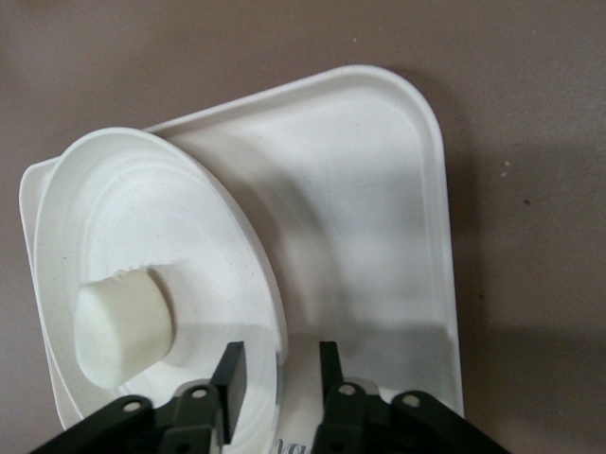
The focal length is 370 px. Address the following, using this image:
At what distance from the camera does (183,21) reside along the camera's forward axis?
189mm

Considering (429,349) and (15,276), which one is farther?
(15,276)

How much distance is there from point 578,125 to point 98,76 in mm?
255

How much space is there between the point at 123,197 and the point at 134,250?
0.031m

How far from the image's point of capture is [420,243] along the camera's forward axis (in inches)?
5.53

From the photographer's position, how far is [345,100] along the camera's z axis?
0.148 m

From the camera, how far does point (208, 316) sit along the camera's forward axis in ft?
0.625

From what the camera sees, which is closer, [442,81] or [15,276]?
[442,81]

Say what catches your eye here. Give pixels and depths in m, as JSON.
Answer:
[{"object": "bun", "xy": [122, 327], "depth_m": 0.176}, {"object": "tray", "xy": [369, 207], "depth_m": 0.149}, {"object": "plate", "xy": [114, 189], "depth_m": 0.204}]

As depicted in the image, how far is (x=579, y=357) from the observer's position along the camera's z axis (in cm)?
12.1

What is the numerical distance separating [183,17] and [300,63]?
79 millimetres

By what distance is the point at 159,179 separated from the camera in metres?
0.187

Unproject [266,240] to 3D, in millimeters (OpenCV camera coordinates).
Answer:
(-19, 6, 179)

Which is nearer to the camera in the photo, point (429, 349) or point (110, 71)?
point (429, 349)

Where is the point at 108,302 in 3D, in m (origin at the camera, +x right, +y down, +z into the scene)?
(-0.095, 0.036, 0.176)

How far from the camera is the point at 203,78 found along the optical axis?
188mm

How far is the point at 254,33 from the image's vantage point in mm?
168

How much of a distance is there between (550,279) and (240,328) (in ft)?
0.436
